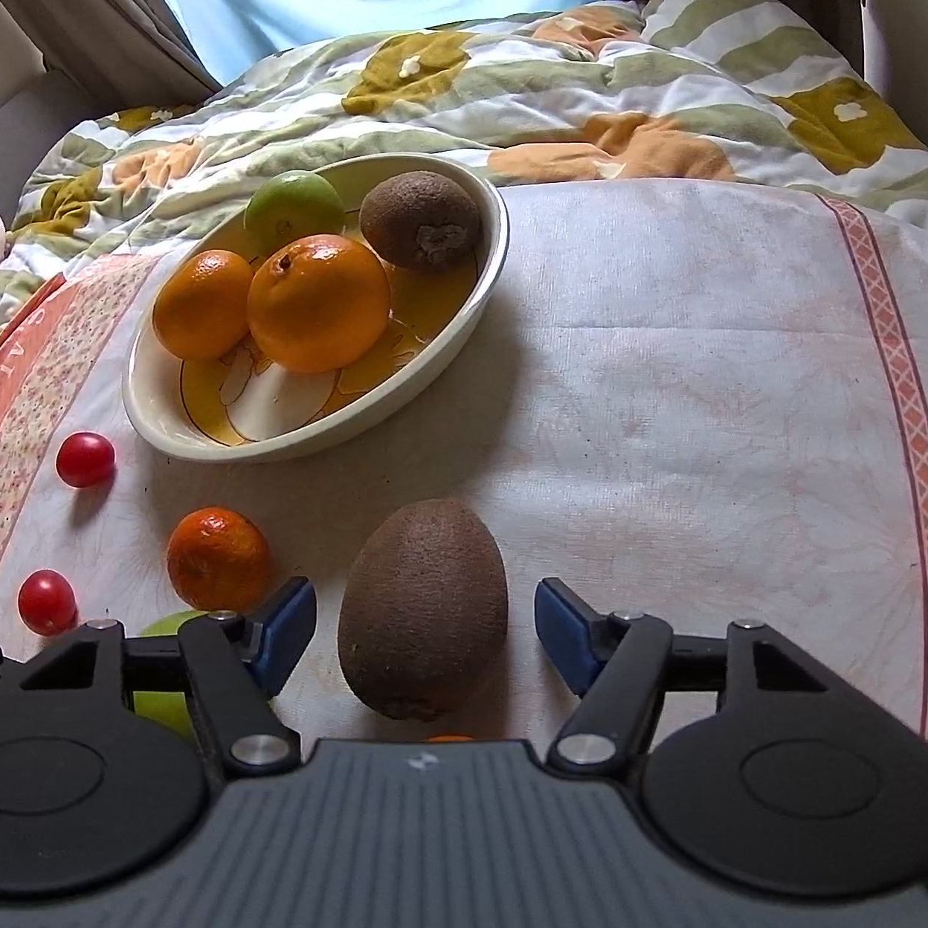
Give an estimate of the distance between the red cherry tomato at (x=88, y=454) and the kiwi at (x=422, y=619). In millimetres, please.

~226 mm

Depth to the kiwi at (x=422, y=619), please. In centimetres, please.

Approximately 12.0 cm.

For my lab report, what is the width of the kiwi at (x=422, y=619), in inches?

Maybe 1.6 in.

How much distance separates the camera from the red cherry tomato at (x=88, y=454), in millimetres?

It's about 256 mm away.

